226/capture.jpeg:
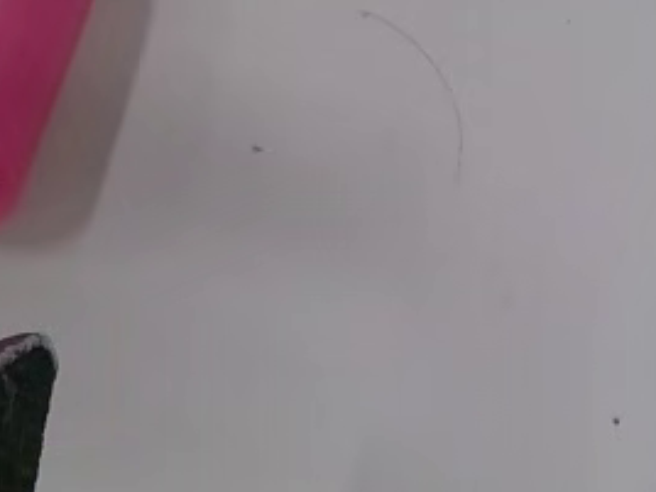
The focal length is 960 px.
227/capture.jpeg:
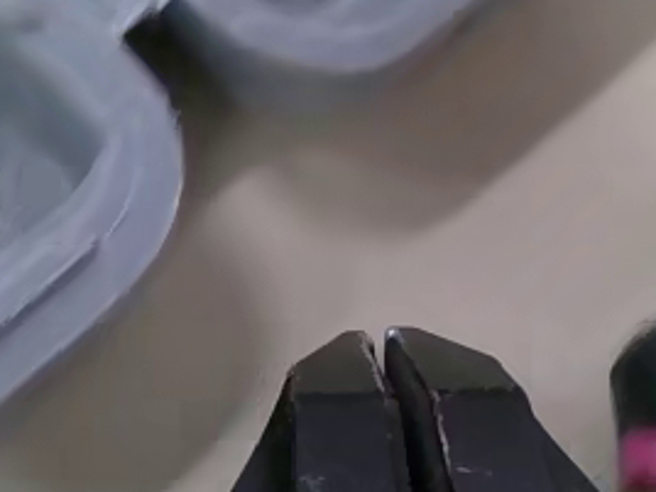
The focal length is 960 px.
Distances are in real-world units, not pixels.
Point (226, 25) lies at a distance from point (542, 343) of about 4.7 centimeters.
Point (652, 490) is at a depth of 8.7 centimeters.
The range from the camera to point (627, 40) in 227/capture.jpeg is 11.5 centimeters.
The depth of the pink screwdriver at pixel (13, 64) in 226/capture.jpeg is 16.9 centimeters.
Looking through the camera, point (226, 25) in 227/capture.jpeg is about 9.9 centimeters away.
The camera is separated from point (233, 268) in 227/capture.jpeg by 9.9 centimeters.
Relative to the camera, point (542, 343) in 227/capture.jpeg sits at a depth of 10.3 centimeters.
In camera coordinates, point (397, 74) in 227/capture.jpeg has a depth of 10.4 centimeters.
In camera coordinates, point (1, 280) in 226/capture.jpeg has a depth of 16.5 centimeters.
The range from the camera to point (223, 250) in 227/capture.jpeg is 9.9 centimeters.
